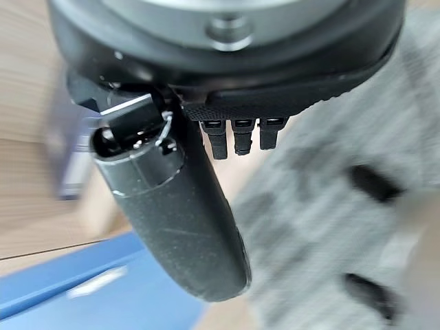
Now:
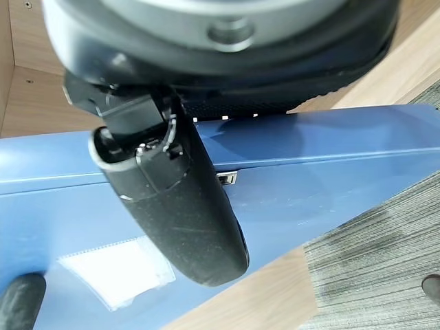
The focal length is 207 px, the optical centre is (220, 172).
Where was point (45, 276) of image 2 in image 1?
out of view
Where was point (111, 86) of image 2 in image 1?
on the gripper
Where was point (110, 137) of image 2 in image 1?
on the gripper
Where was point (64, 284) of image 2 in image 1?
out of view
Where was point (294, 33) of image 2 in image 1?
on the gripper
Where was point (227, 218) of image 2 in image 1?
on the gripper
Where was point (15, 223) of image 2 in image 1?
out of view
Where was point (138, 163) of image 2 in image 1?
moved
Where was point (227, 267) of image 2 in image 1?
on the gripper
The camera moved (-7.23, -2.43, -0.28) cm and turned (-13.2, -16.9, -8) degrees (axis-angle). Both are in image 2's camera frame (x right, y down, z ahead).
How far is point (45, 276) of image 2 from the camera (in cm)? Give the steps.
Match in image 1: out of view, so can't triangulate
Depth by eye ≈ 11.3 cm
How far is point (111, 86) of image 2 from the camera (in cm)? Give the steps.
Match in image 1: it moves with the camera, so can't triangulate
Depth by eye ≈ 5.2 cm
